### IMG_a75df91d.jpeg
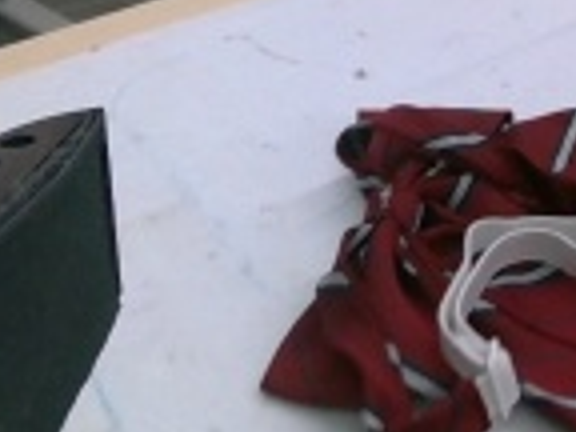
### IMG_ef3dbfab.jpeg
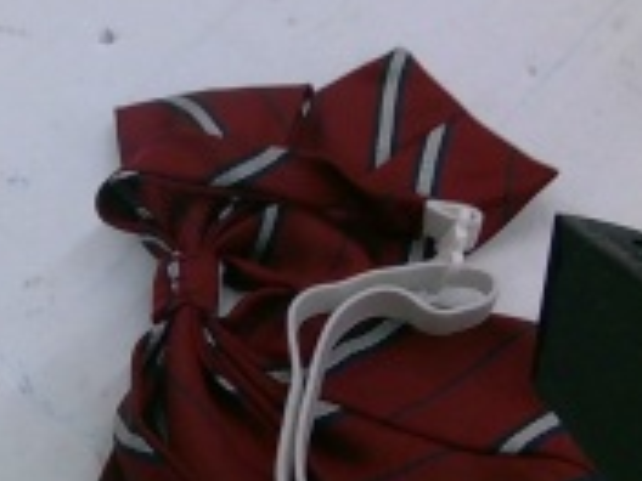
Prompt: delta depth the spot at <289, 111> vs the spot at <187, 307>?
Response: Around 3.3 cm.

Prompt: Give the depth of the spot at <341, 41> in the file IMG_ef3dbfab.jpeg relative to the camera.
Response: Around 23.9 cm.

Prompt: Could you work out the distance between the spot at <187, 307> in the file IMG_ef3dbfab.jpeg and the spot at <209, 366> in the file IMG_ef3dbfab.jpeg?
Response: Around 1.5 cm.

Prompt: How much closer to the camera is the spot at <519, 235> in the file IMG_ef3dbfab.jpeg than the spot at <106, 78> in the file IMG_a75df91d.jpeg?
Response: 16.3 cm.

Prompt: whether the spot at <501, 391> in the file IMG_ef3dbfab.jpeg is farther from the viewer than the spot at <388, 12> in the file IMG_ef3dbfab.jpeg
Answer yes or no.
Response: No.

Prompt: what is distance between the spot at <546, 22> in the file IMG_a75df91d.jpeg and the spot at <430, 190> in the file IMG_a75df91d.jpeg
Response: Around 14.5 cm.

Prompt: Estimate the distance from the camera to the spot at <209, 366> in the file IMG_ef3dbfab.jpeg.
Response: Around 17.1 cm.

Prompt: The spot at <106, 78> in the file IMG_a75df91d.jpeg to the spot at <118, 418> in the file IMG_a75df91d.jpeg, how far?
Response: Around 17.6 cm.

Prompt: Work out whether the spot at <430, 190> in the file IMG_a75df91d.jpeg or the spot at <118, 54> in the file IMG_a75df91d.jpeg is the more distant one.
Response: The spot at <118, 54> in the file IMG_a75df91d.jpeg.

